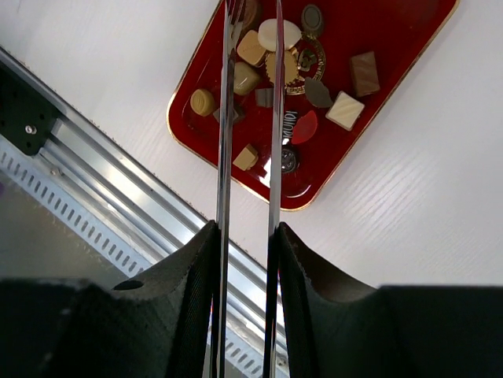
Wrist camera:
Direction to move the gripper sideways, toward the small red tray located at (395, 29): right.
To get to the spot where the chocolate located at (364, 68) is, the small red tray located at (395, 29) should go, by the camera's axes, 1.1 inches to the left, 1.3 inches down and 0.0 inches back.
